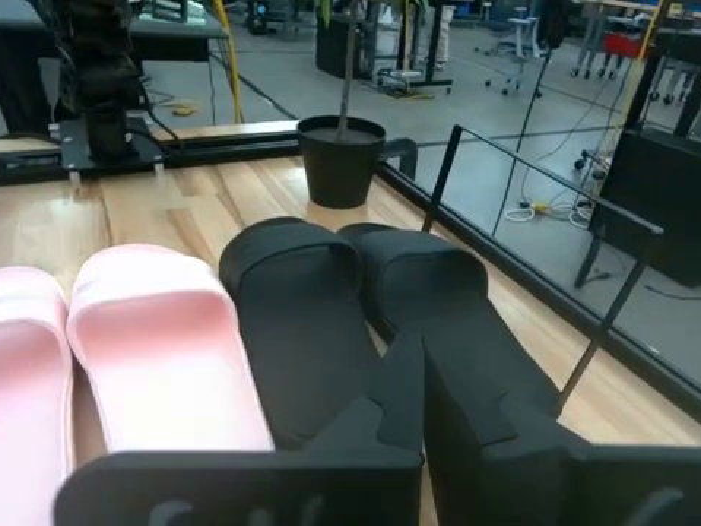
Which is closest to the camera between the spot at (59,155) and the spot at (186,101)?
the spot at (59,155)
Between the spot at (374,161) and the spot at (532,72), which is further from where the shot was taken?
the spot at (532,72)
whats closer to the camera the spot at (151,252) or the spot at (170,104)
the spot at (151,252)
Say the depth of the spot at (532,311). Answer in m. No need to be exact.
0.51 meters
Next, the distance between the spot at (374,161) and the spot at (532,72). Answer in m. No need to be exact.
5.74 meters
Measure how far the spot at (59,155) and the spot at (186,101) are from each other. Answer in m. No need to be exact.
3.07 meters
